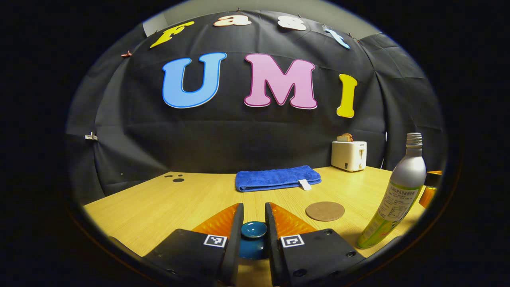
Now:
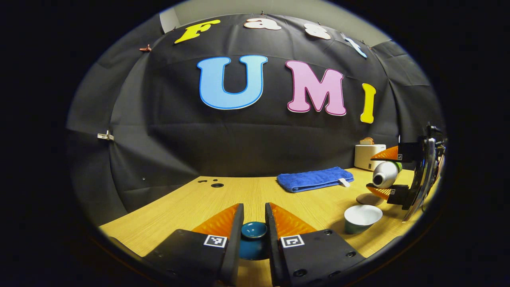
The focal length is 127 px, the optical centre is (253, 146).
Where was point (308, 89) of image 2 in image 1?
[269, 82]
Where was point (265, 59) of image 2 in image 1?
[224, 55]
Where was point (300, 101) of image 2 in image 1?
[259, 95]
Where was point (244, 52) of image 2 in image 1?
[205, 51]
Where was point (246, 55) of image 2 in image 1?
[206, 54]
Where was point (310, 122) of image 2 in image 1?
[272, 117]
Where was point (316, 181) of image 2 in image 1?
[271, 181]
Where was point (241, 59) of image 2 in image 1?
[201, 58]
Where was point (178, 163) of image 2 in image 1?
[149, 159]
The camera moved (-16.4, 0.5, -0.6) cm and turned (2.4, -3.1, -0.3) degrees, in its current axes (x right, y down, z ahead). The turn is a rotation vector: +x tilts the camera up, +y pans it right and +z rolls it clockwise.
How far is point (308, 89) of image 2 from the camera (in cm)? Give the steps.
Match in image 1: (269, 82)
Lens distortion: too large to triangulate
Depth by eye ~ 52.5 cm
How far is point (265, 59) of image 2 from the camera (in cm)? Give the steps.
Match in image 1: (224, 55)
Lens distortion: too large to triangulate
Depth by eye ~ 47.7 cm
